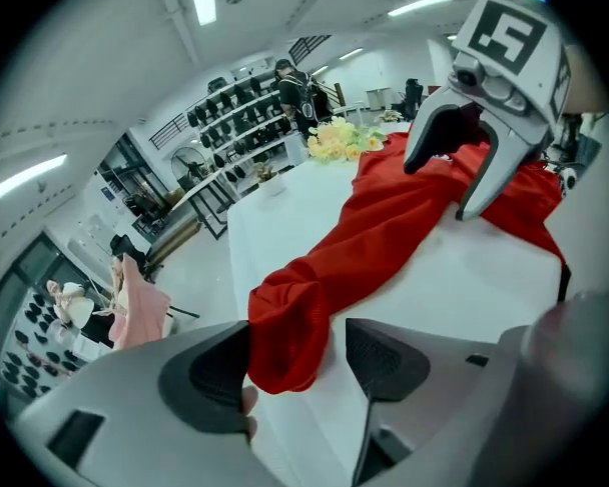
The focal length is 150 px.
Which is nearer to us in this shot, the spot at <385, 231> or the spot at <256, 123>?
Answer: The spot at <385, 231>.
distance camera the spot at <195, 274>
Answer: 174.3cm.
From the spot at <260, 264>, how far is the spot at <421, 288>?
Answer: 20.4cm.
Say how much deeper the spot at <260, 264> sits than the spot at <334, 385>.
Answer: 12.7cm.
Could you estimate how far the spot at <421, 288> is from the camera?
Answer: 12.0cm.
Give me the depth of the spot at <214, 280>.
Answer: 153.1cm.
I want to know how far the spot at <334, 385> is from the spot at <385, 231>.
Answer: 14.9cm.
